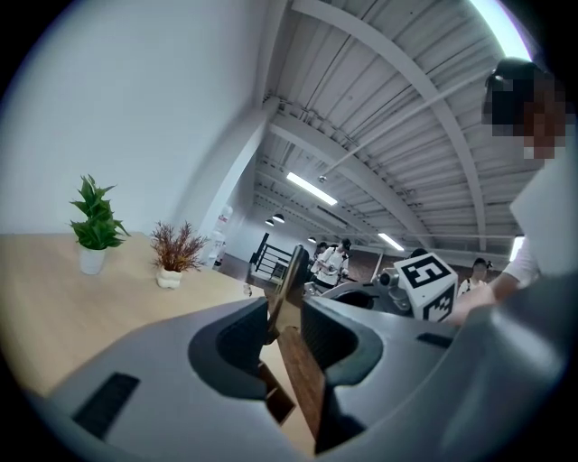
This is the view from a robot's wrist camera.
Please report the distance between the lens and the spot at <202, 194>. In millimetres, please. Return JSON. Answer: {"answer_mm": 1290}
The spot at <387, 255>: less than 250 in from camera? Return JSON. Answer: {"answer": true}
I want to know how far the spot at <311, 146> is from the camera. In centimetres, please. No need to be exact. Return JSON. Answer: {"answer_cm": 184}
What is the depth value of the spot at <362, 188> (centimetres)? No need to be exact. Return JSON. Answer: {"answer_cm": 221}
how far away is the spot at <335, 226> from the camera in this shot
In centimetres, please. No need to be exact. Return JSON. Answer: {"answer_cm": 454}
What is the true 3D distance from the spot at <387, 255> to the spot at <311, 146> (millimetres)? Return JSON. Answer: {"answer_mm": 4663}
